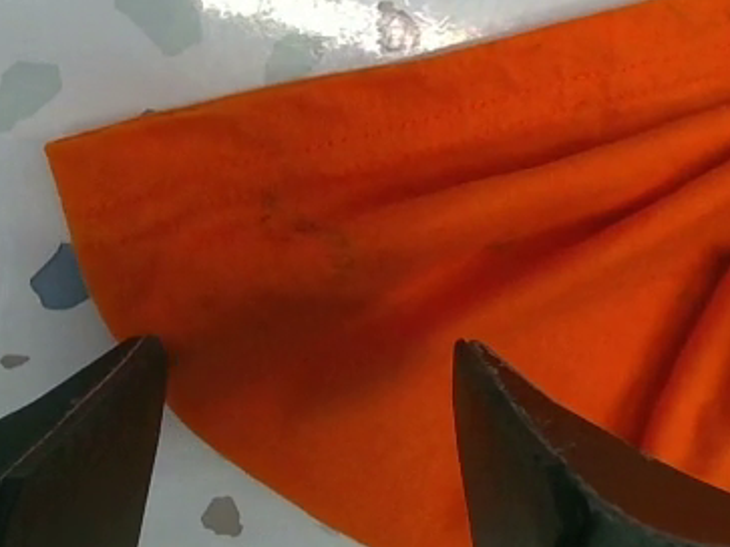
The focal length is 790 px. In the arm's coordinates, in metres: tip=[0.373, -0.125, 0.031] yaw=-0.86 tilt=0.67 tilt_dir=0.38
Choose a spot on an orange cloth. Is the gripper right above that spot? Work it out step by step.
Orange cloth: pixel (690, 202)
Going straight down, the gripper lands at: (288, 327)
Error right in the image ~ 0.090 m
Error up in the image ~ 0.024 m
Image right, in the arm's axes = (cos(yaw), sin(yaw)) = (cos(-0.86), sin(-0.86)) = (0.652, -0.758)
Image up, in the arm's axes = (-sin(yaw), cos(yaw)) = (0.758, 0.652)
Move = error right * image right + error up * image up = 0.090 * (0.652, -0.758) + 0.024 * (0.758, 0.652) = (0.077, -0.053) m
Target = tip + move = (0.373, -0.125) + (0.077, -0.053) = (0.450, -0.178) m
Length of the move = sqrt(0.077**2 + (-0.053)**2) = 0.093 m
Lined up (within 0.02 m)? 0.093 >= 0.02, so no
